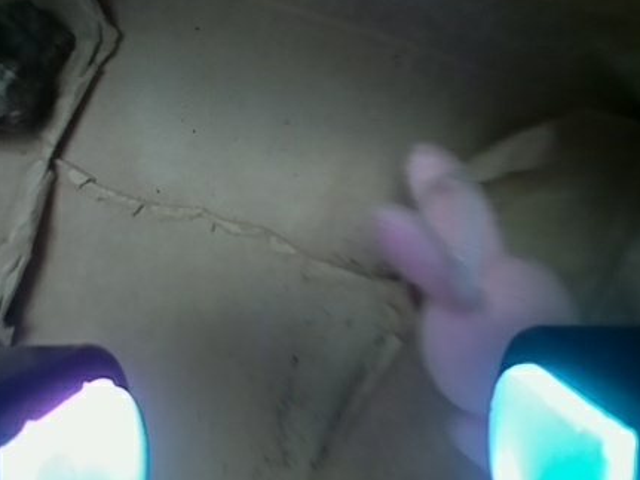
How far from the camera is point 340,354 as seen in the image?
0.148 meters

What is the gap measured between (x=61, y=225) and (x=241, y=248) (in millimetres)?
51

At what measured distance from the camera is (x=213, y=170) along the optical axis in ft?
0.447

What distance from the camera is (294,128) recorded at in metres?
0.137

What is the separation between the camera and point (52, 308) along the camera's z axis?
0.136 meters

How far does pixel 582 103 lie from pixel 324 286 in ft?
0.288

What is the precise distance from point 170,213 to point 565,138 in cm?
11.1

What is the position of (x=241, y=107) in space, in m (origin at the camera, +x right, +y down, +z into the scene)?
(-0.022, -0.037, 0.135)

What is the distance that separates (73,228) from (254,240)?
0.167ft

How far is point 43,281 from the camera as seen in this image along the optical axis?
0.134 metres

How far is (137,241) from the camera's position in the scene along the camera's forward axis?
136 millimetres

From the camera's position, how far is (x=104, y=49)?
12.8 cm

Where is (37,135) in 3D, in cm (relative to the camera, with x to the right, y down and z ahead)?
(-7.8, -2.8, 12.8)

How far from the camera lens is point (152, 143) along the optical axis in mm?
133

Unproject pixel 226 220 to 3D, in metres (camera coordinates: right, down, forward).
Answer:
(-0.027, -0.005, 0.139)

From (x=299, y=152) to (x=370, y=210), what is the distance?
0.027 m

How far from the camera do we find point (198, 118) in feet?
0.440

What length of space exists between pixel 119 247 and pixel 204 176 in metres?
0.031
